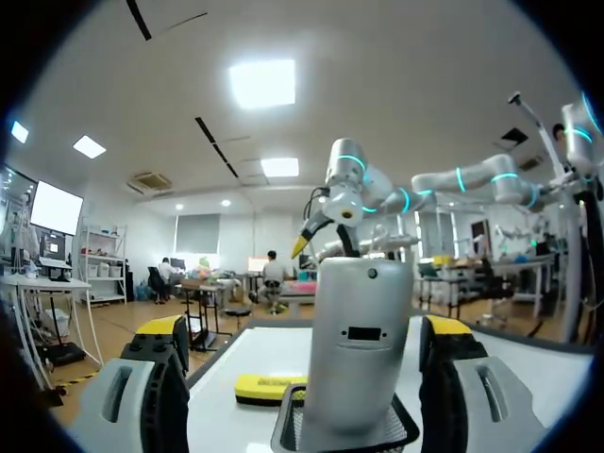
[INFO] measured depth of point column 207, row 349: 1.77 metres.
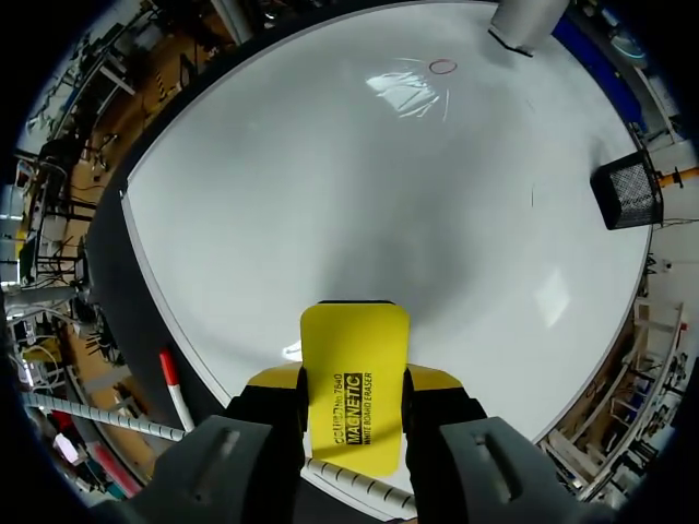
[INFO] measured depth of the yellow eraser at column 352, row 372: 0.09 metres.
